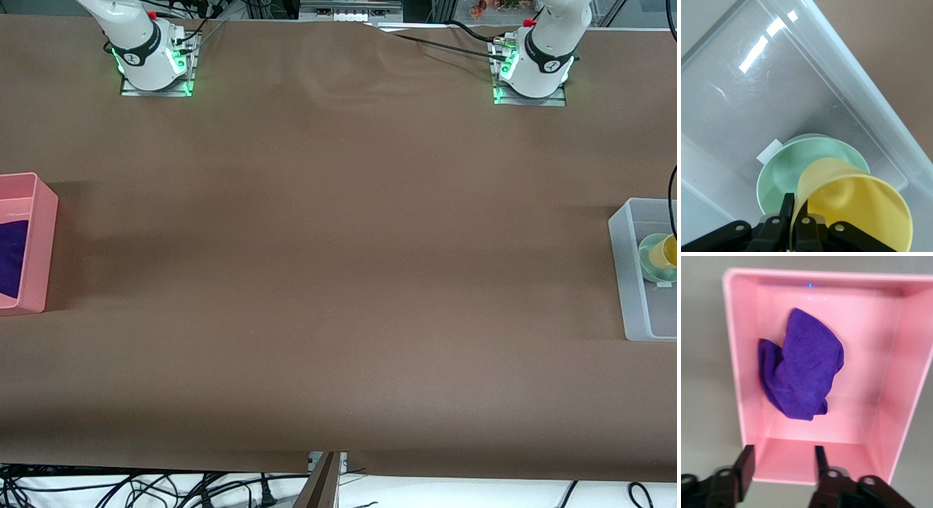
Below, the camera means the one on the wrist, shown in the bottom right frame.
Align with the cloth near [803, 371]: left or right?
right
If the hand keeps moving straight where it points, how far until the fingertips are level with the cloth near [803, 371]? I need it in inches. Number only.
5.6
